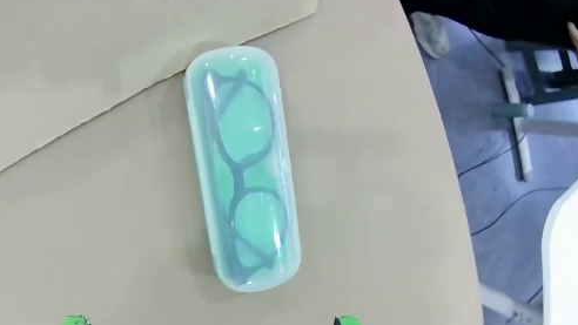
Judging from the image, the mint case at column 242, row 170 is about 0.161 metres long.
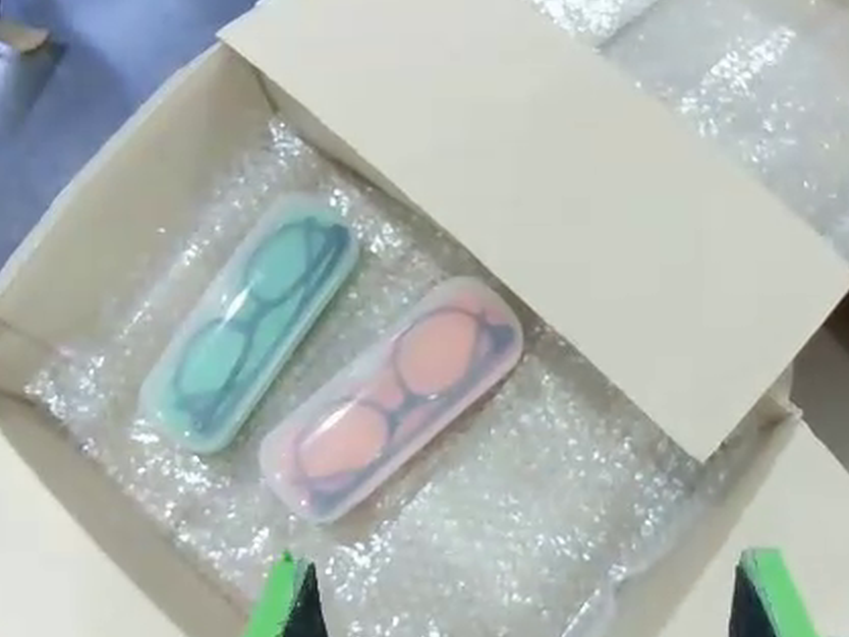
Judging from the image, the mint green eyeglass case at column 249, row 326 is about 0.172 metres long.
